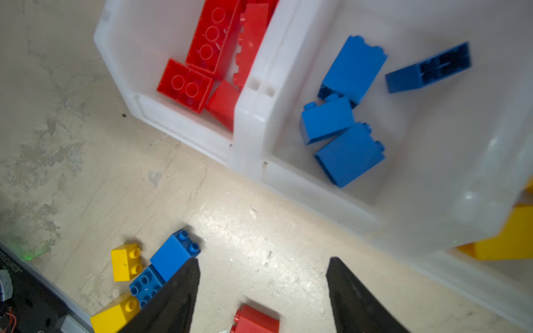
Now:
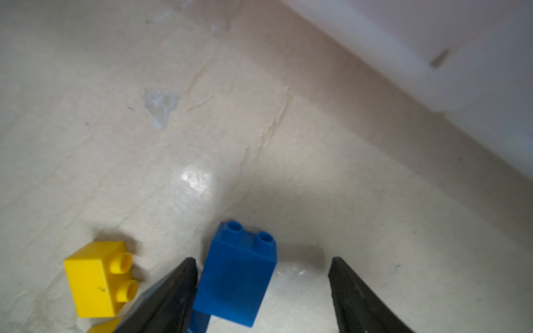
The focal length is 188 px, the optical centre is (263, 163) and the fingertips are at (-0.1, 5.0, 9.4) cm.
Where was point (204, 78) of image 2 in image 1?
[171, 164]
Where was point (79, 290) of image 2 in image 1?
[115, 266]
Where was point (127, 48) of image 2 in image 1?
[142, 155]
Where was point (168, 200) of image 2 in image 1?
[157, 221]
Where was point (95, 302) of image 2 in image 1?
[121, 272]
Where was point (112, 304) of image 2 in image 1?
[129, 274]
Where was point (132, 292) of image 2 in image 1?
[139, 270]
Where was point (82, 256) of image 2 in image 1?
[118, 248]
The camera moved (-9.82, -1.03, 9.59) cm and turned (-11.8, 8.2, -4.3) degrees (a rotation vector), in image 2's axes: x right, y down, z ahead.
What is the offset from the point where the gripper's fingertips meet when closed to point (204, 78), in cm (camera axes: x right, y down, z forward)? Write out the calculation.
Same point in image 1: (171, 164)
Lens distortion: small
With the camera's turn undone = (171, 164) rotated by (11.8, -8.2, 4.3) degrees = (134, 114)
Shift in x = 134 - 204 = -70 px
Pixels from centre = 134 - 263 = -129 px
Depth = (focal length × move right - pixels from centre × move ahead) / shift = (188 × (-9.82) - (-129) × 9.59) / (-70) = (-1846.16 - (-1237.11)) / (-70) = -609.05 / (-70) = 8.7 cm
Right of the camera ≈ -2.7 cm
Down from the camera ≈ -3.7 cm
Offset = (right, down, depth) - fingertips = (-2.7, -3.7, 8.7) - (-0.1, 5.0, 9.4) = (-2.6, -8.7, -0.7) cm
Between the fingers? no
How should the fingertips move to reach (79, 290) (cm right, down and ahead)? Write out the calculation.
Same point in image 1: (115, 266)
Lens distortion: small, but non-square pixels can throw off triangulation
Estimated depth ≈ 9.2 cm
Right of the camera ≈ -9.0 cm
Down from the camera ≈ 5.9 cm
Offset = (right, down, depth) - fingertips = (-9.0, 5.9, 9.2) - (-0.1, 5.0, 9.4) = (-8.9, 0.9, -0.2) cm
Between the fingers? no
